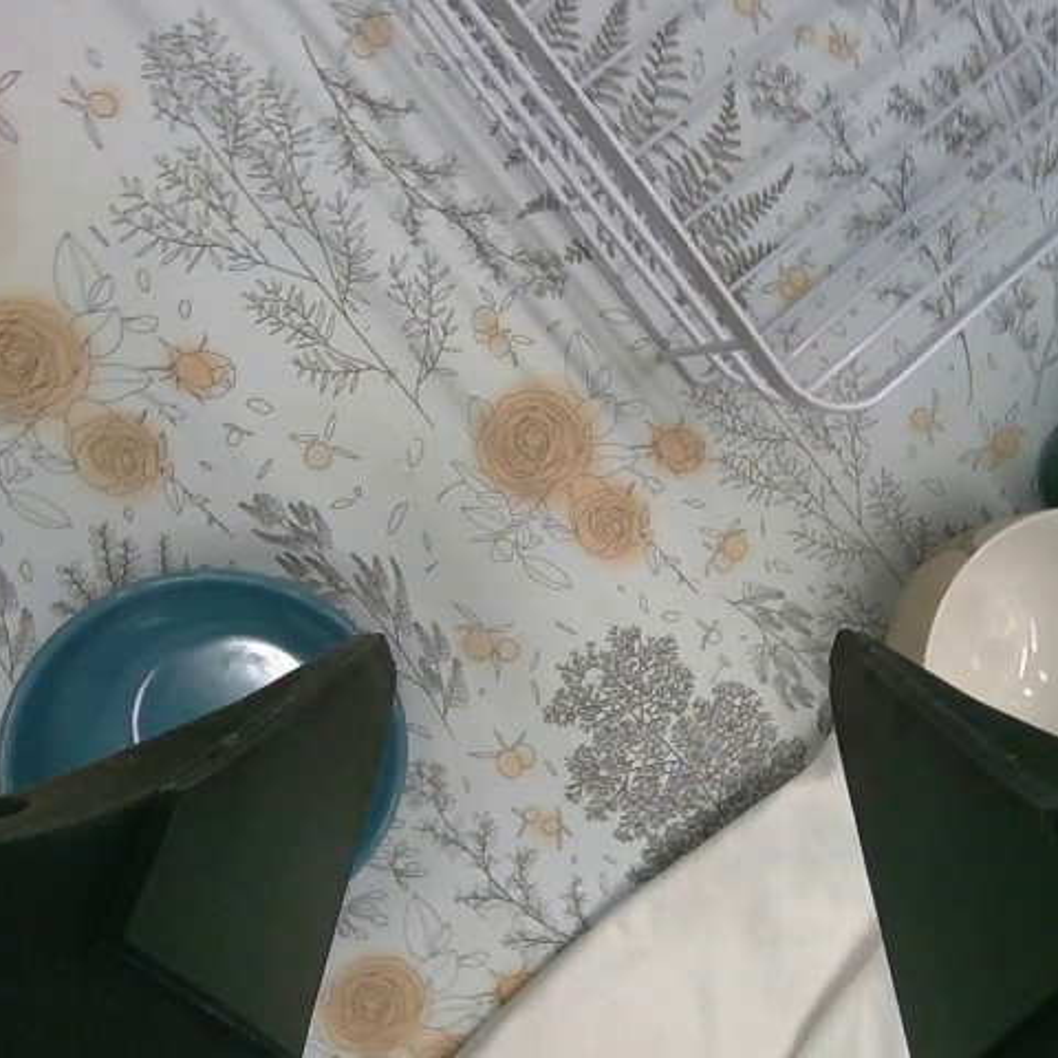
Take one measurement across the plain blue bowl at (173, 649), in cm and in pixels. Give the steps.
Real size ≈ 9.2 cm
Opposite edges: (2, 720), (305, 592)
Size in the image = √((305 − 2)² + (720 − 592)²) = 329 px
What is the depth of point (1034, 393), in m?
0.374
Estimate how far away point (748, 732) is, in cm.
35.2
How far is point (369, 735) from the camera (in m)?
0.134
